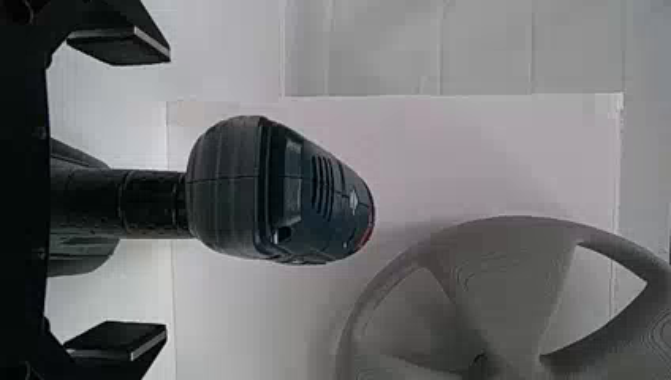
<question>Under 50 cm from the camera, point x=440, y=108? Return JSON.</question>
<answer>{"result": true}</answer>
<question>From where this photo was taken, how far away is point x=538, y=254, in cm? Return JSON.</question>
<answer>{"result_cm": 23.1}</answer>
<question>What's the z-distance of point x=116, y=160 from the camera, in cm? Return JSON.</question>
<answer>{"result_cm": 24.6}</answer>
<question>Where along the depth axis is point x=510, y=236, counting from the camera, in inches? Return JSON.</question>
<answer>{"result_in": 9.4}</answer>
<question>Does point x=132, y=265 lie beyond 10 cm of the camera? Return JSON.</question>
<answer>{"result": true}</answer>
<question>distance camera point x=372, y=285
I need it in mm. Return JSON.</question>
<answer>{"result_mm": 268}</answer>
